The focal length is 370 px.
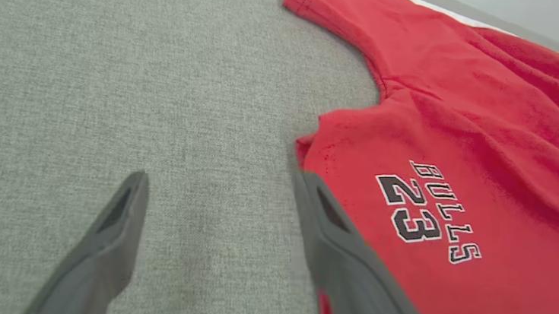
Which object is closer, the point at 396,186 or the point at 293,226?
the point at 293,226

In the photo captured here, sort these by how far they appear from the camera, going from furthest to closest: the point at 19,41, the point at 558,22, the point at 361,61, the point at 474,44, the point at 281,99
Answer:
the point at 558,22 → the point at 474,44 → the point at 361,61 → the point at 281,99 → the point at 19,41

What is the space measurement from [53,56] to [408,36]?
10.02 inches

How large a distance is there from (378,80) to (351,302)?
0.198 metres

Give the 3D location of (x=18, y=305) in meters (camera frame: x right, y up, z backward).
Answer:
(-0.088, -0.051, -0.114)

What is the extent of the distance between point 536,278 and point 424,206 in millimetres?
80

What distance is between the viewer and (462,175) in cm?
23.9

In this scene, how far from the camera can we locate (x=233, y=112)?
0.187 metres

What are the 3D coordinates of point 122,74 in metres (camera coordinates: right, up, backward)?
(-0.076, 0.041, -0.170)

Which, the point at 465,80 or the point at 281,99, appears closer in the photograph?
the point at 281,99

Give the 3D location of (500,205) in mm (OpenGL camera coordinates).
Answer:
(130, -29, -243)

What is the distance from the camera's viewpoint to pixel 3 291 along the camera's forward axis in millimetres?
113

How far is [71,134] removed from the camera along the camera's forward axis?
5.68 inches

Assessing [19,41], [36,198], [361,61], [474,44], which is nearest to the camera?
[36,198]

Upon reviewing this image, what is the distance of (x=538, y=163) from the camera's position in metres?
0.267

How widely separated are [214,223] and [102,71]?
0.090 meters

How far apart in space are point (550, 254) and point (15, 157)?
285 mm

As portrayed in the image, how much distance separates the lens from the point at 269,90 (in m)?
0.208

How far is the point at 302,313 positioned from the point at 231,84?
4.56 inches

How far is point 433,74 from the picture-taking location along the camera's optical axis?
0.277 meters

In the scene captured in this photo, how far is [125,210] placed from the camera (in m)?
0.085

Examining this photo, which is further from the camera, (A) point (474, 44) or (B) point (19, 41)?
(A) point (474, 44)

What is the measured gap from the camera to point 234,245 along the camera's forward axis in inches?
6.16
